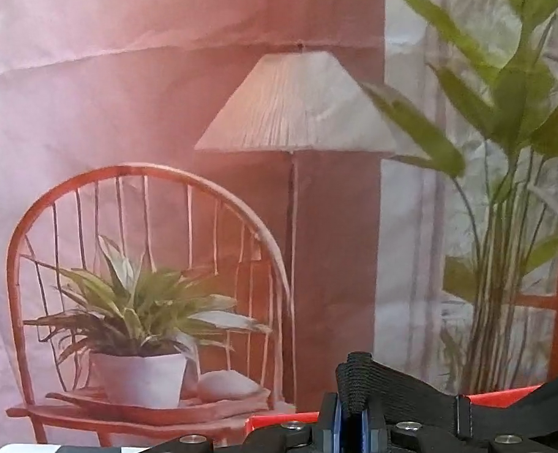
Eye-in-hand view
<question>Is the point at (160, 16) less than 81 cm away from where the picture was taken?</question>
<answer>Yes.</answer>
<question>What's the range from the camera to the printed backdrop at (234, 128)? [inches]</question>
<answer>22 in from the camera.</answer>
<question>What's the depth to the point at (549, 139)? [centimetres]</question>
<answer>That's 55 cm.</answer>
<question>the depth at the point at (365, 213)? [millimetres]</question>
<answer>569 mm from the camera.</answer>
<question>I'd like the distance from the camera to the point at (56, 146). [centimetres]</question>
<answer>About 54 cm.</answer>
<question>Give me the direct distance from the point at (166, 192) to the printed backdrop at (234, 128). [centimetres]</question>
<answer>~11 cm</answer>
